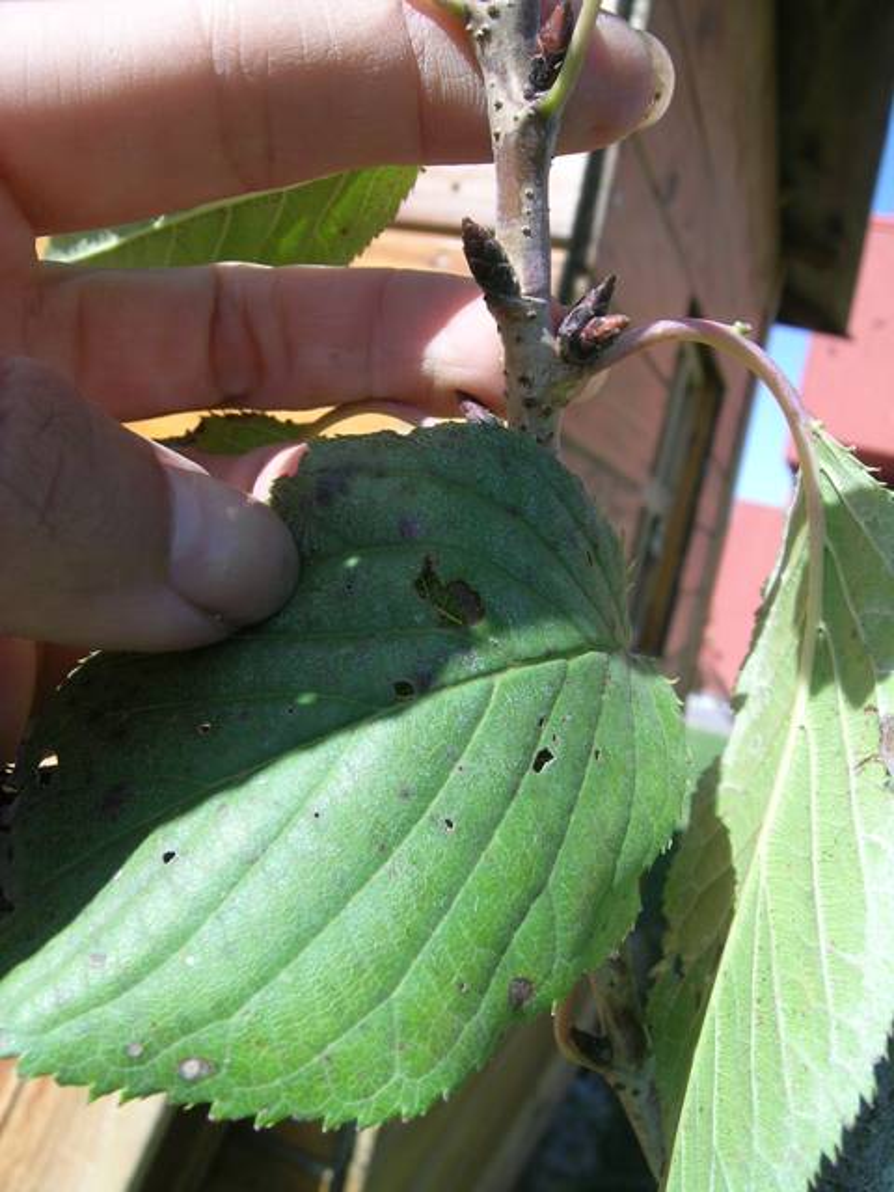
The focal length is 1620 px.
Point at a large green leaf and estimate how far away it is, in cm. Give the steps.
Location: (256, 226)
Opposite edges: (51, 259), (405, 196)
Apparent span = √((405 − 51)² + (259 − 196)²) = 360 px
Real span ≈ 4.4 cm
Distance = focal length × real span ÷ apparent span = 1620 × 4.4 ÷ 360 = 19.8 cm
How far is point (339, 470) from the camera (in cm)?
14.4
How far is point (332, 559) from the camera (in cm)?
14.4
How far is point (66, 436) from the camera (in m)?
0.140
